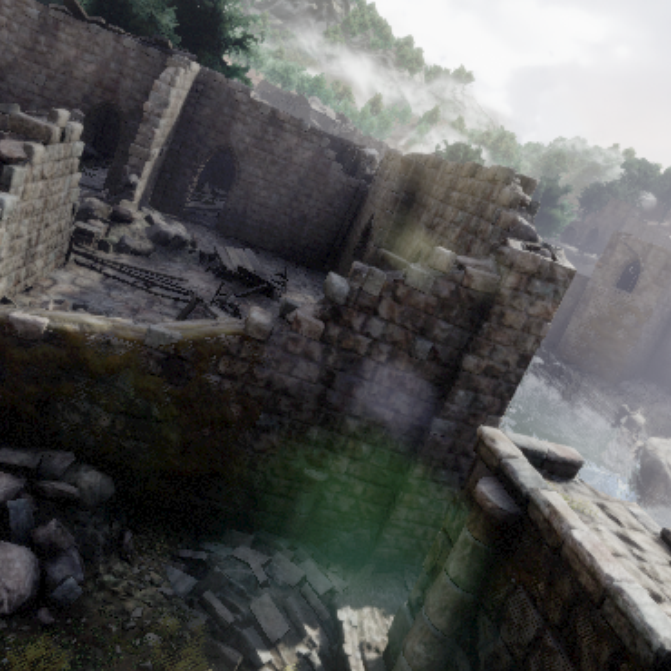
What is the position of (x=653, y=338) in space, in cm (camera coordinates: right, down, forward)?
(2608, 19, 4462)

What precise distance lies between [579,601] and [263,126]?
26568 mm

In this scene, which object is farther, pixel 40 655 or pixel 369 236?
pixel 369 236

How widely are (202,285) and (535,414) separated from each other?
26.7 meters

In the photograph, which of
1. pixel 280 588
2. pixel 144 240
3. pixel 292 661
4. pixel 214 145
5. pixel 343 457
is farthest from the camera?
pixel 214 145

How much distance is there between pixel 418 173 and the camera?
1917 cm

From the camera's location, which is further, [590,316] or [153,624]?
[590,316]

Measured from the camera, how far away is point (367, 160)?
31660mm

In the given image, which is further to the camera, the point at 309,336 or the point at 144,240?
the point at 144,240

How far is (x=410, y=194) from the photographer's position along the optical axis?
19.4 metres

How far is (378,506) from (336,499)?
91cm

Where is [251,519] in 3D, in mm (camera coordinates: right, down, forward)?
(-1617, 3673, 12133)

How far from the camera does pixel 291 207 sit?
29468 millimetres

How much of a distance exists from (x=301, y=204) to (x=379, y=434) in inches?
781

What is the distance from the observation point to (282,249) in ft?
99.0

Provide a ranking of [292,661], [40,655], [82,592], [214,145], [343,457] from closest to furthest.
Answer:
[40,655] < [82,592] < [292,661] < [343,457] < [214,145]

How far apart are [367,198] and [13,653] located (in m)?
22.6

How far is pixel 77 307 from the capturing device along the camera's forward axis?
13750mm

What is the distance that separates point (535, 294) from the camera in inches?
420

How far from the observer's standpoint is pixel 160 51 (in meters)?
26.9

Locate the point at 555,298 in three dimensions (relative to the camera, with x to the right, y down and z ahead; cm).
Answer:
(428, -73, 1074)

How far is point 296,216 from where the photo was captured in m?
29.6

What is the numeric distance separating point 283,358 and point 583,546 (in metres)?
6.74
